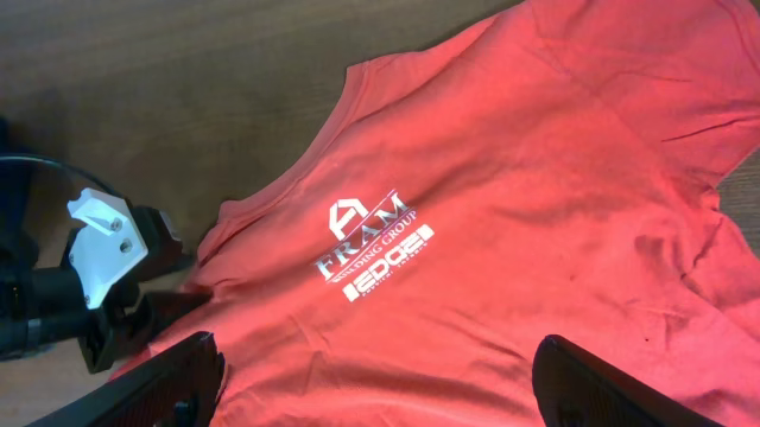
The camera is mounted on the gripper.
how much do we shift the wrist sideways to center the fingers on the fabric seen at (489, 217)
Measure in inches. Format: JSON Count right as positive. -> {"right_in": 3.8}
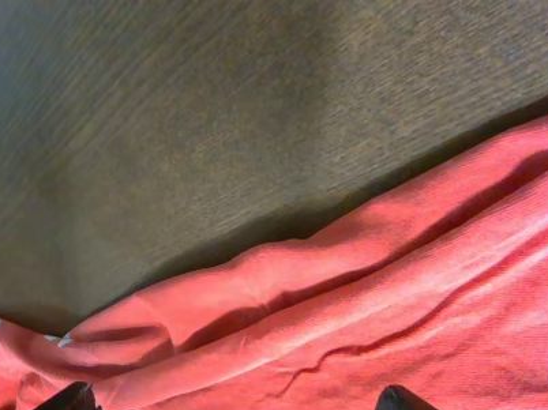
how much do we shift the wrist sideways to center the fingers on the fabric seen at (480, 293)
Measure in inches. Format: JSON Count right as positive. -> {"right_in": 3.3}
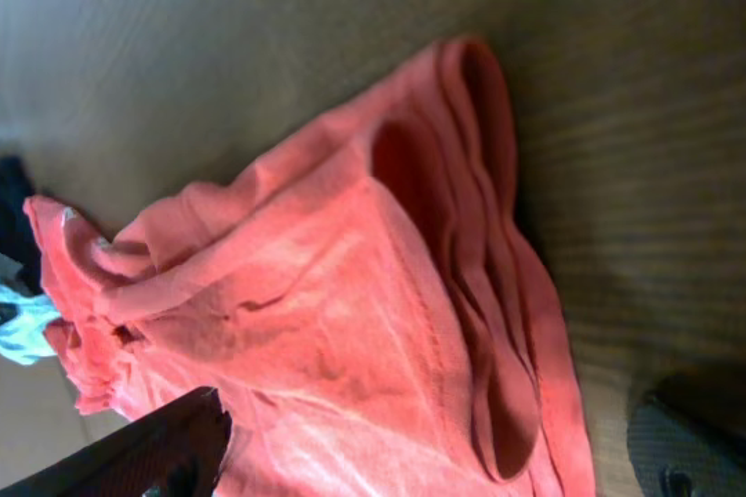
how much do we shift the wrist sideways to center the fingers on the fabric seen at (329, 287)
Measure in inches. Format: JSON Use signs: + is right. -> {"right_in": -1.3}
